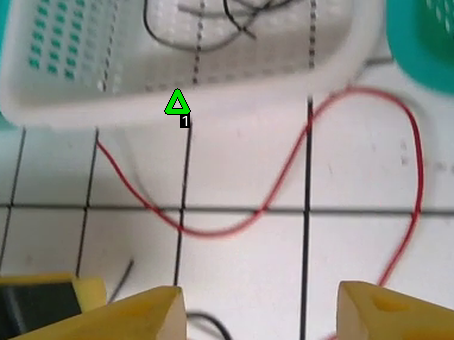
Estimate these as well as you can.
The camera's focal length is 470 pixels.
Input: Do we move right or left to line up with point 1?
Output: Left.
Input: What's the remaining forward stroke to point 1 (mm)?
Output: 164 millimetres.
